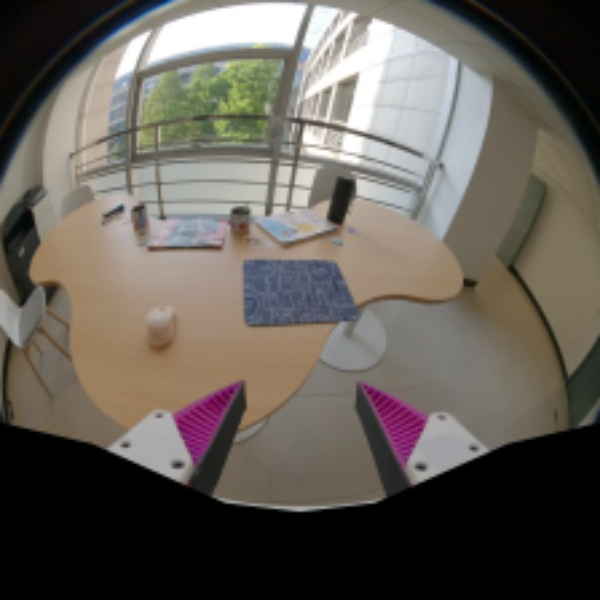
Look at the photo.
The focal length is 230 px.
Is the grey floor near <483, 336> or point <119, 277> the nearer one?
point <119, 277>
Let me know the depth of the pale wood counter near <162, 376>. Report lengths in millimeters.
408 mm
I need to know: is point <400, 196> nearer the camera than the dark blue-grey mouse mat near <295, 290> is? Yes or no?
no
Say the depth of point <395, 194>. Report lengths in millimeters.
2164 mm
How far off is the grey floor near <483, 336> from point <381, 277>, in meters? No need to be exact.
1.82 m
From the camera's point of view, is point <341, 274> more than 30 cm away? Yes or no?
yes
